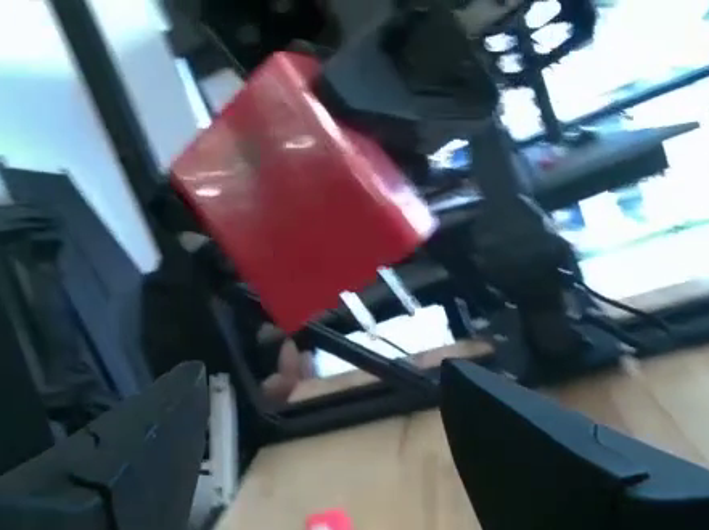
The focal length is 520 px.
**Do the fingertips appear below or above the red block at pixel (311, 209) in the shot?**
below

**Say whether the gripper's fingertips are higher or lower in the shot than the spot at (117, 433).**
higher

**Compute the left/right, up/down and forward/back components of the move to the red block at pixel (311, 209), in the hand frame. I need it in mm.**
4 mm left, 29 mm up, 30 mm forward

